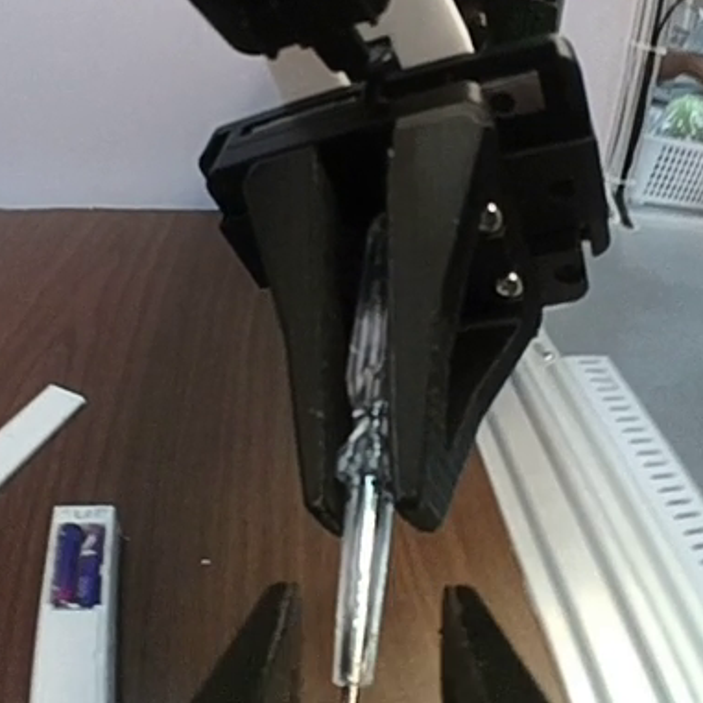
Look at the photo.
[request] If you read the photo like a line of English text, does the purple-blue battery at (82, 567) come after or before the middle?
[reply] before
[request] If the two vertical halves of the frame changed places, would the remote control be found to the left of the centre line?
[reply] no
